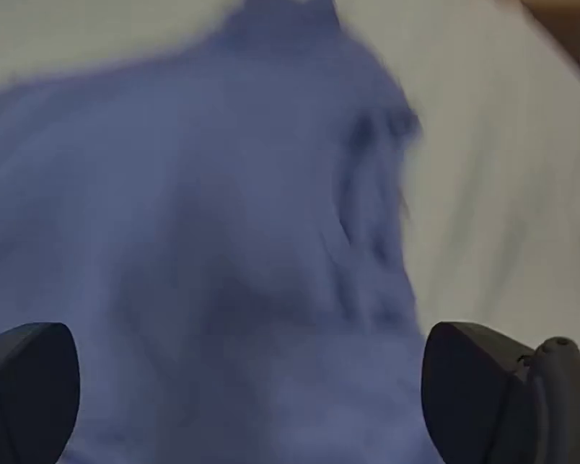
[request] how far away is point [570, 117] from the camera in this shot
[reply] approximately 37.1 centimetres
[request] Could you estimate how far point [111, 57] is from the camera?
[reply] approximately 48.9 centimetres
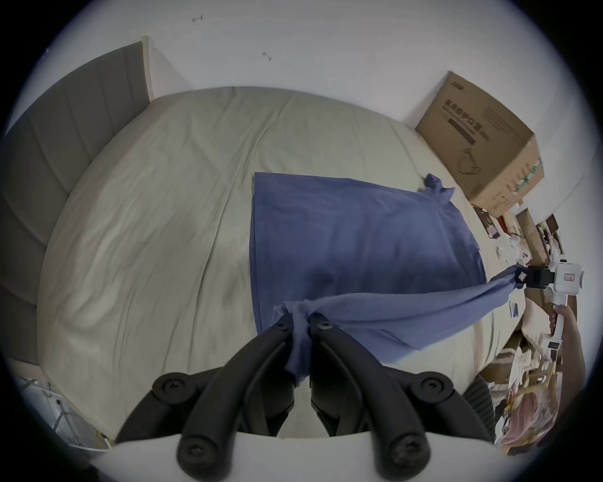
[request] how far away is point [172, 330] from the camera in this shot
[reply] approximately 16.3 centimetres
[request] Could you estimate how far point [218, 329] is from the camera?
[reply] approximately 18.1 centimetres
